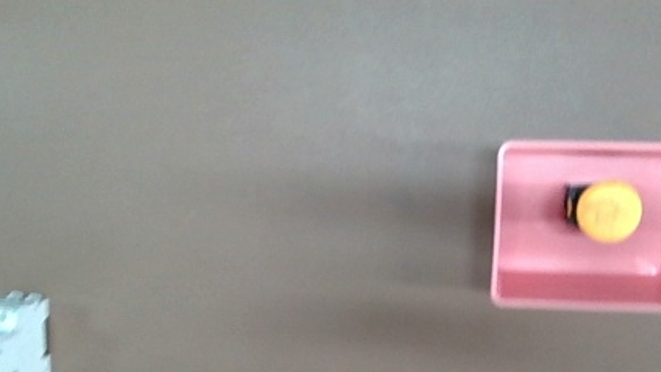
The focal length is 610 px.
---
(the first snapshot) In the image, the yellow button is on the right.
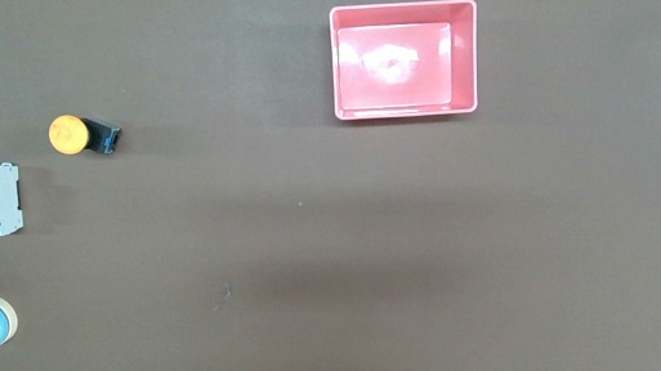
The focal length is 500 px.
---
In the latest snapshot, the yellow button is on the left.
